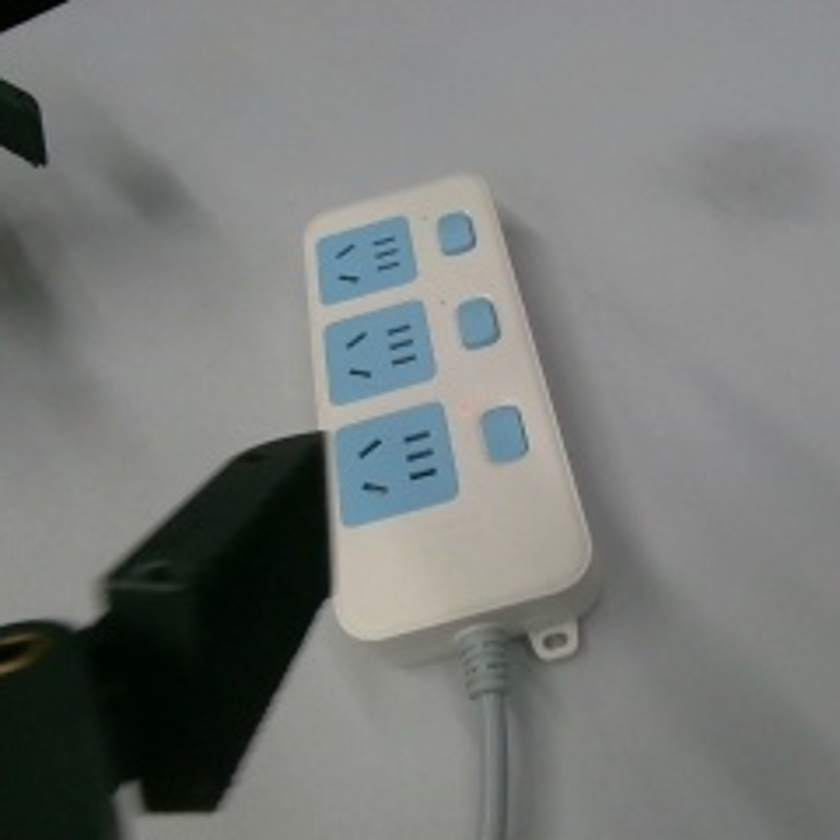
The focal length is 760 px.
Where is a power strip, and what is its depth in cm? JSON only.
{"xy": [460, 540], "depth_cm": 20.2}
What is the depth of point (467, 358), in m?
0.23
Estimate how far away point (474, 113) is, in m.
0.34
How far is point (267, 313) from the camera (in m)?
0.30
